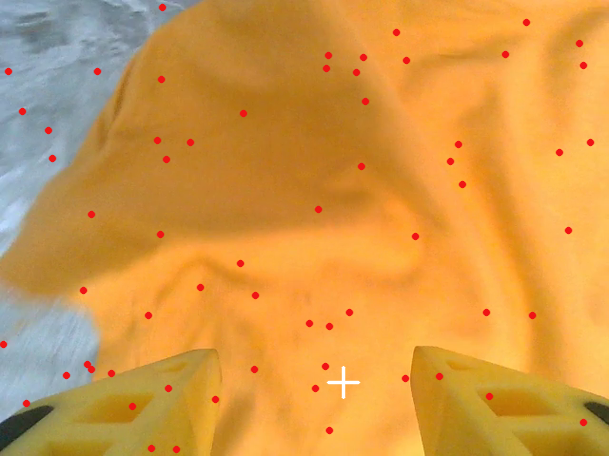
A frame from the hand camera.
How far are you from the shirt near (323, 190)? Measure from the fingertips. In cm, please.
6.9 cm
